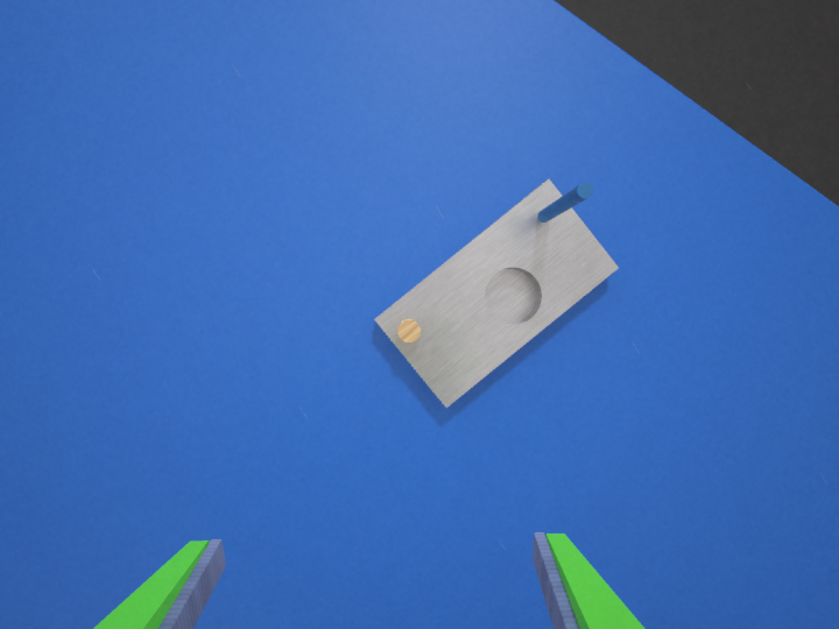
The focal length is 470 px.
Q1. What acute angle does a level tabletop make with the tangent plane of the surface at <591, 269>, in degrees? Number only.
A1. 0

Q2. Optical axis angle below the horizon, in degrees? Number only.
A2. 88

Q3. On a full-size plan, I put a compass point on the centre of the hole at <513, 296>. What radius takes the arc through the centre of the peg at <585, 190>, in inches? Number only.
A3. 2

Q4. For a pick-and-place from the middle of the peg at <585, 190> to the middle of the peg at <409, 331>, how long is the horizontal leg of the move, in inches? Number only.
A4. 4

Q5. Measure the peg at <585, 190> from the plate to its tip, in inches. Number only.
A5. 3

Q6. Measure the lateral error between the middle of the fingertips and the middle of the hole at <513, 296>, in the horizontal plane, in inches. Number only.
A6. 4

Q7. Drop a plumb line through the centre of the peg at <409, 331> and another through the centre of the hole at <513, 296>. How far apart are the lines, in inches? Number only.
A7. 3

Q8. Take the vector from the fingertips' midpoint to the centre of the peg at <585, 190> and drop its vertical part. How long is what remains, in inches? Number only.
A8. 6

